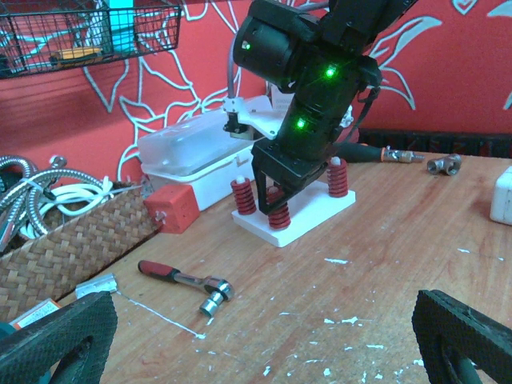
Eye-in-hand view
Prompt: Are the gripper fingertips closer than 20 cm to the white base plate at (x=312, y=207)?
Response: No

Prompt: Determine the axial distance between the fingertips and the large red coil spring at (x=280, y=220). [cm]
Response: The large red coil spring at (x=280, y=220): 28.7 cm.

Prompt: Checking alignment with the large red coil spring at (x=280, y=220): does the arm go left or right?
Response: The large red coil spring at (x=280, y=220)? right.

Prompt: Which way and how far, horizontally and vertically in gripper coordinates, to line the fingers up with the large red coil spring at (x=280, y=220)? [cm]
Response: It's 2.1 cm right and 13.5 cm down in the gripper's frame.

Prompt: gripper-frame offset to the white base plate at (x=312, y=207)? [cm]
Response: The TCP reaches the white base plate at (x=312, y=207) after a tool-frame translation of 7.1 cm right, 14.4 cm down and 34.0 cm forward.

